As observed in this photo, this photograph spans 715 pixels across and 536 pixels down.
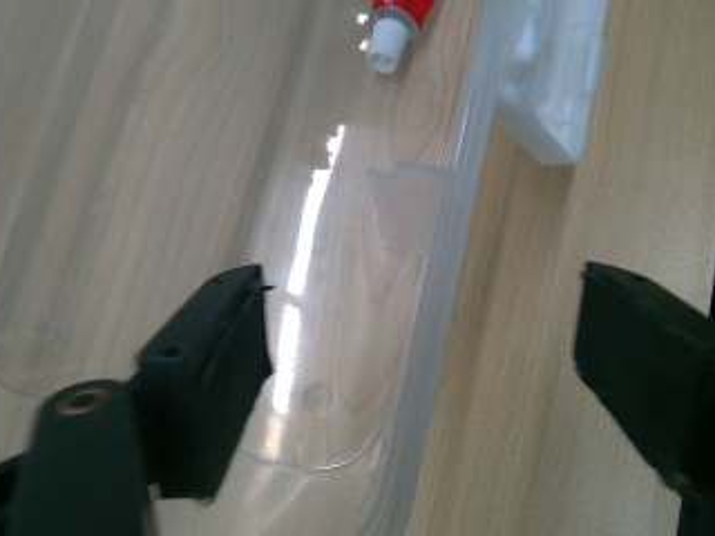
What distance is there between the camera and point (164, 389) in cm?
6.9

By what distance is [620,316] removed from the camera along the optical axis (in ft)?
0.279

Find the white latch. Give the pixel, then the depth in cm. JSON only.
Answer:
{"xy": [555, 77], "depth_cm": 14.9}

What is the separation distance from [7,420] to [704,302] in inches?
11.23

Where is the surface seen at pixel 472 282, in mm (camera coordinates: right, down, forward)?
(47, 6, 195)

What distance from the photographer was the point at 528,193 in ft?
0.650

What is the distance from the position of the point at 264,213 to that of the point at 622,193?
0.148 meters

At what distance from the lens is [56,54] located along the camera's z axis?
22.8 centimetres

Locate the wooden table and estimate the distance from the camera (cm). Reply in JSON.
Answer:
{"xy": [570, 224], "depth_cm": 19.5}

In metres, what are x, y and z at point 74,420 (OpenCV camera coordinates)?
(-0.036, 0.020, 0.063)

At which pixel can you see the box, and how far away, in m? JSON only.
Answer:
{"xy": [434, 336], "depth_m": 0.194}

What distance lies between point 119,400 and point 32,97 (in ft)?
0.722

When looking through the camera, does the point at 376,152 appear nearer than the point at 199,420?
No

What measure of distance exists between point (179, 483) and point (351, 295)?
0.131 metres

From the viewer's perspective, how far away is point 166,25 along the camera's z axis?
225 mm

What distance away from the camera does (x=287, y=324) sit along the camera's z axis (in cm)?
20.0

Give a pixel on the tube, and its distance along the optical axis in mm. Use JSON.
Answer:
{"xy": [396, 30], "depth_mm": 194}

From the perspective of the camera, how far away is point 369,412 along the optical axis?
0.193 meters

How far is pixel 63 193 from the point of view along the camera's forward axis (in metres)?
0.217

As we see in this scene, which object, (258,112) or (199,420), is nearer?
(199,420)
